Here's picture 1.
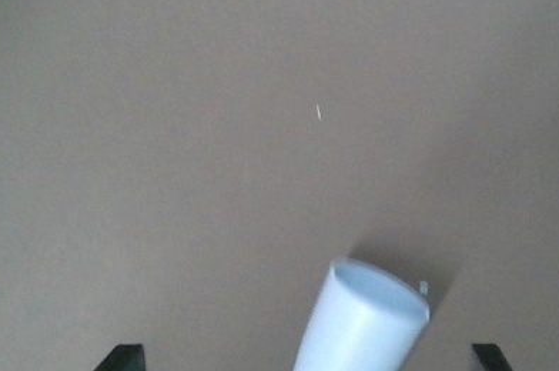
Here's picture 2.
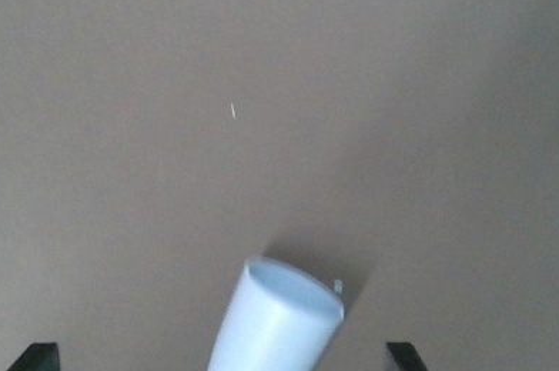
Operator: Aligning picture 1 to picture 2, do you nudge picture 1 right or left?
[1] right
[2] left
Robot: [2]
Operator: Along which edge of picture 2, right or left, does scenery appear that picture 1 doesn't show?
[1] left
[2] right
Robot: [2]
